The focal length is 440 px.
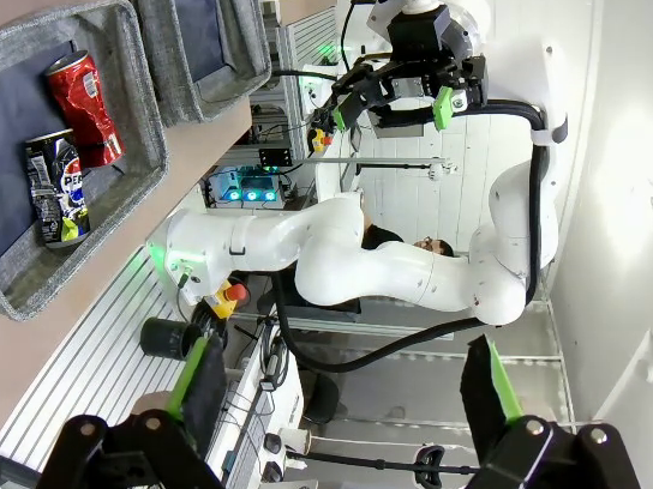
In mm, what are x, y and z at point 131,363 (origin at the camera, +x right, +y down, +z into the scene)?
(-375, 231, 764)

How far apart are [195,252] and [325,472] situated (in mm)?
2364

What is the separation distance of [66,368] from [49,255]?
1.034 feet

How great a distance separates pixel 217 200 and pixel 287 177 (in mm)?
475

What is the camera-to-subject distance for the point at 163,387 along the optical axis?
867 mm

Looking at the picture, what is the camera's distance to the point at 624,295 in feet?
8.24

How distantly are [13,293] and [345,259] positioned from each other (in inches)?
21.34

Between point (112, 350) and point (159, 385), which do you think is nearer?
point (112, 350)

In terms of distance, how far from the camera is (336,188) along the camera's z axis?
7.463 feet

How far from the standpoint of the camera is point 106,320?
694 mm

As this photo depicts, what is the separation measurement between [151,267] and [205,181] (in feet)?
5.69

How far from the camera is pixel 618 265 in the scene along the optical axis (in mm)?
2653

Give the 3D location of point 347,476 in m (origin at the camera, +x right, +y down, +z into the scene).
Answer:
(0.141, 1.546, 2.626)

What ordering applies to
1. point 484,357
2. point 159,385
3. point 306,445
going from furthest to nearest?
point 306,445
point 159,385
point 484,357

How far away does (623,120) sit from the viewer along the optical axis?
257.4cm

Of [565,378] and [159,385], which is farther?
[565,378]

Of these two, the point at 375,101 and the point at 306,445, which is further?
the point at 306,445

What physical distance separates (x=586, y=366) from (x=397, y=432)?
160.0cm

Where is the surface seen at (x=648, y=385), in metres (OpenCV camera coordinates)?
(1.962, 0.862, 2.042)

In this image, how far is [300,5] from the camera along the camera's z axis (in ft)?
5.75

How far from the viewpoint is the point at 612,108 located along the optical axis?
272.4 centimetres

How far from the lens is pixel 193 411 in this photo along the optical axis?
105 millimetres

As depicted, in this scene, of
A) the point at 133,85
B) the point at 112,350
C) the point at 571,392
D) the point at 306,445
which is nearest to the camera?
the point at 133,85
